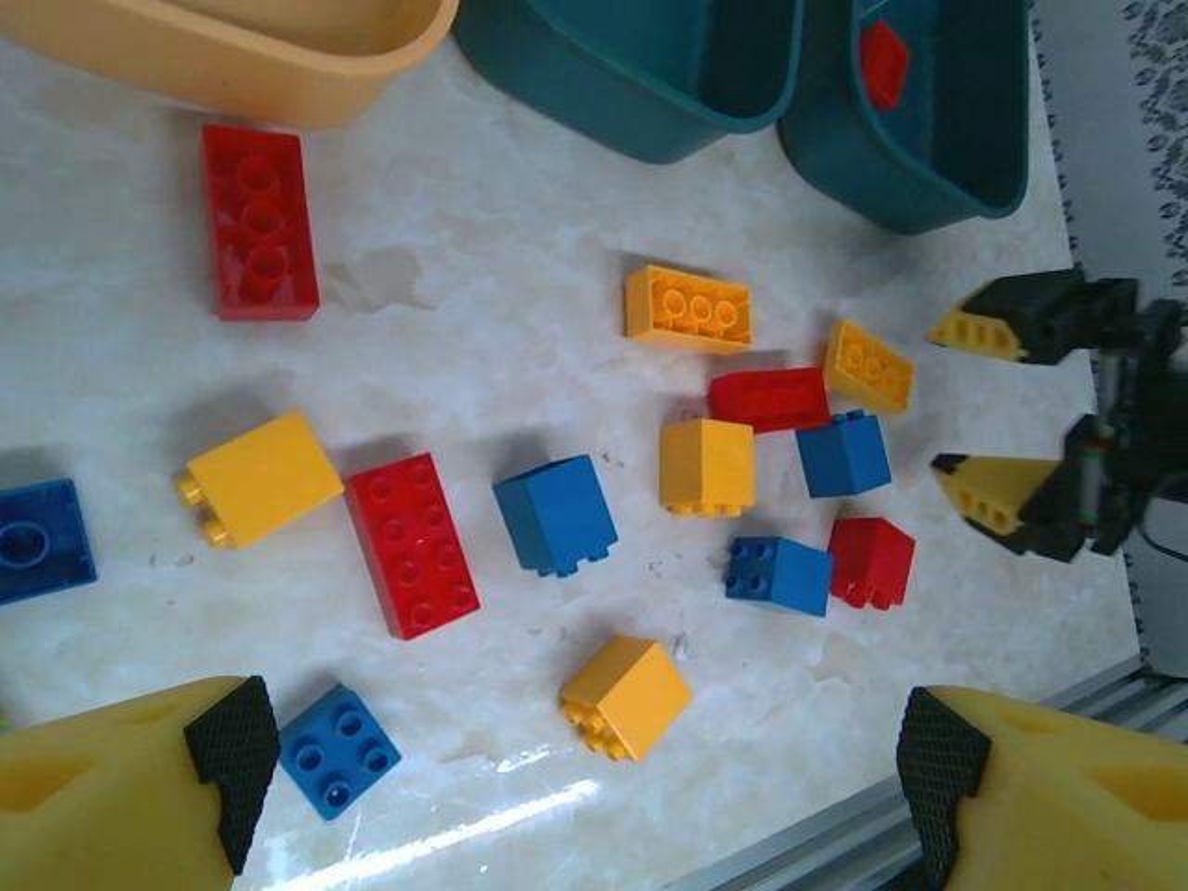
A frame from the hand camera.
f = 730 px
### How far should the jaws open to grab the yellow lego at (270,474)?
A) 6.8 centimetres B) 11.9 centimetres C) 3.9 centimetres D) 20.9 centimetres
C

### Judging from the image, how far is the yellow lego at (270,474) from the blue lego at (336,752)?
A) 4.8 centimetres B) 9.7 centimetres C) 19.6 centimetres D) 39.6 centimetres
B

